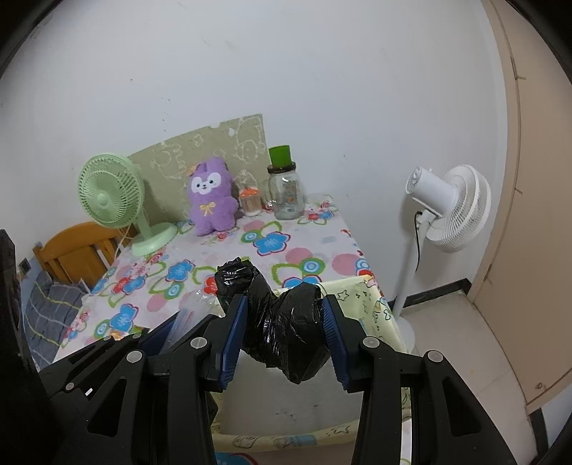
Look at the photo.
How long would a straight line from the white standing fan near column 447, row 211 to the surface at column 269, row 101 be?
A. 125.9 centimetres
B. 180.7 centimetres
C. 61.2 centimetres
D. 87.8 centimetres
-> C
Of the yellow cartoon-print fabric box near column 379, row 315 and the white standing fan near column 447, row 211, which sits deeper in the scene?
A. the yellow cartoon-print fabric box
B. the white standing fan
-> B
Is the camera more than 100 centimetres away from the surface at column 198, row 120?
A. Yes
B. No
-> B
Distance from camera: which is greater, the surface at column 205, row 63 or the surface at column 349, row 178?
A. the surface at column 205, row 63
B. the surface at column 349, row 178
-> B
